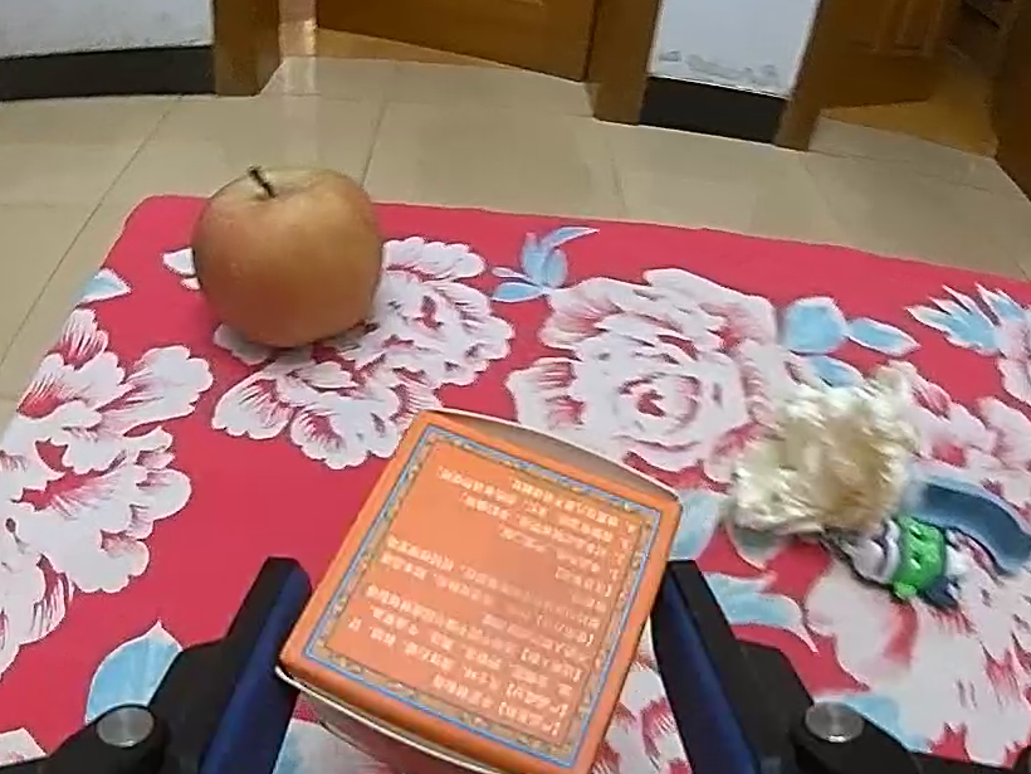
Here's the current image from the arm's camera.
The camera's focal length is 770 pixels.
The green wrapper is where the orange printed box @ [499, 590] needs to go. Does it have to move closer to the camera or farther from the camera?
farther

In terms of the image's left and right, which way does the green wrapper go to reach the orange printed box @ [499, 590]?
left

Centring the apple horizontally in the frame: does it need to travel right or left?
right

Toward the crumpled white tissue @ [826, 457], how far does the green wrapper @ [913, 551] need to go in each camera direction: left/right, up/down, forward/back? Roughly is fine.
36 millimetres to the left, 33 millimetres up, 3 millimetres back

